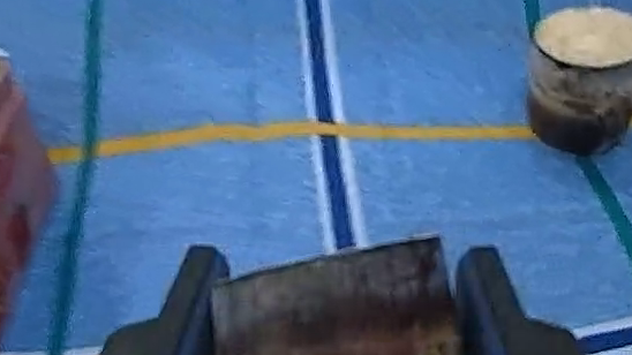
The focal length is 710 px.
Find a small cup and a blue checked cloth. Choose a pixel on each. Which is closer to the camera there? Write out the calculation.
Small cup: at (588, 57), depth ≈ 19.6 cm
Blue checked cloth: at (306, 36), depth ≈ 24.6 cm
Compare the depths: 19.6 < 24.6
Closer: small cup
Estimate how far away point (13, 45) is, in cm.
24.0
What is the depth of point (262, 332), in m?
0.09
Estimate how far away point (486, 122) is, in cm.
22.5
